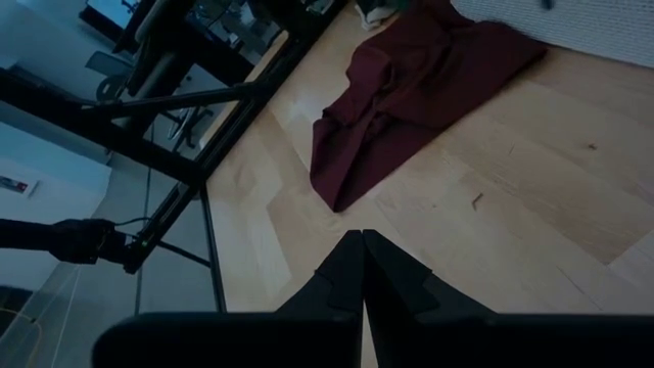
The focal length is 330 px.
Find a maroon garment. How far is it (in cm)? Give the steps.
Position in the image: (434, 65)
Endpoints: (312, 163), (485, 21)
Size in the image = sqrt((485 - 312)^2 + (163 - 21)^2) = 224 px
Real size ≈ 23.6 cm
Depth = focal length * real size / size in the image = 330 * 23.6 / 224 = 34.8 cm
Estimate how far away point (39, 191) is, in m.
4.31
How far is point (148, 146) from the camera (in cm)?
61.1
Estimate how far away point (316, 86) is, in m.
0.53
